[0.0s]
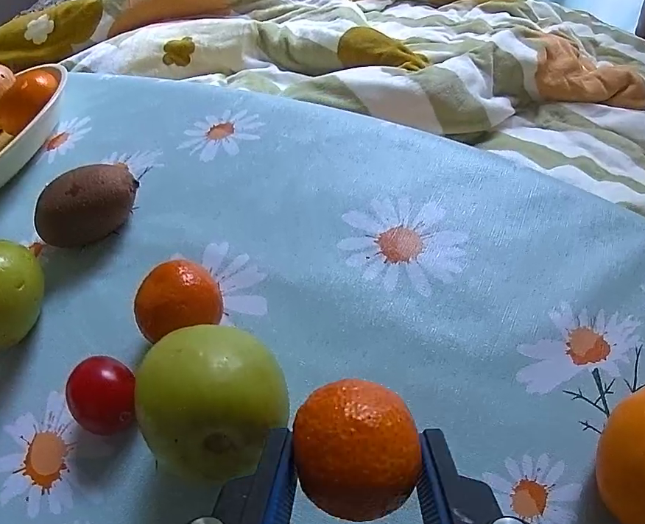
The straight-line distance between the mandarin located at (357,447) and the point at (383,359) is 8.6cm.
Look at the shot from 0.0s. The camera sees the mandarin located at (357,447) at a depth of 9.2cm.
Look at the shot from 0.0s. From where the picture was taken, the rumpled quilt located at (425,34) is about 76.8cm away.
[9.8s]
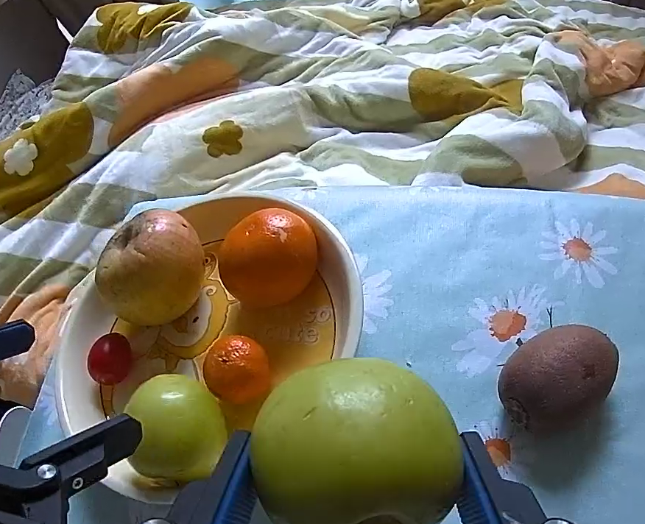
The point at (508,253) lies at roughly 26.5cm from the camera.
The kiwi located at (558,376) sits 17.7cm from the camera.
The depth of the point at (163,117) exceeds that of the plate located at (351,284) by 52.8cm.
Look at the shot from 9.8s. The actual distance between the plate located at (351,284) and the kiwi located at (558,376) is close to 11.2cm.
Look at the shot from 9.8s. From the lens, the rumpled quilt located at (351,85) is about 69.0cm away.
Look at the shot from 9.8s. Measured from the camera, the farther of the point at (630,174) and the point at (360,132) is the point at (360,132).
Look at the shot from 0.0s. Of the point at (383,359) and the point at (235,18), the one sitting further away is the point at (235,18).
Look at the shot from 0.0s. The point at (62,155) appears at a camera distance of 30.0cm.
